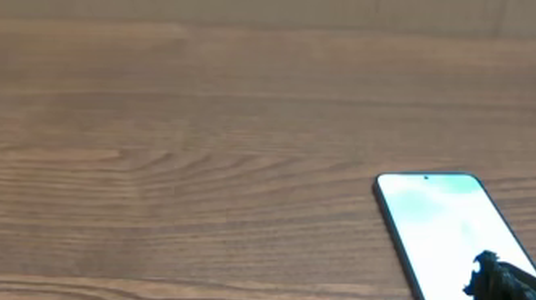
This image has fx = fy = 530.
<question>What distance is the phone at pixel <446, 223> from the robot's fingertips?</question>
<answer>The fingertips are 11.0 inches from the phone at pixel <446, 223>.</answer>
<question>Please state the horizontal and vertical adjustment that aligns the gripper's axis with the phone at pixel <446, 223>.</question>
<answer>The sideways and vertical offset from the gripper's axis to the phone at pixel <446, 223> is 5.5 inches right and 5.7 inches down.</answer>
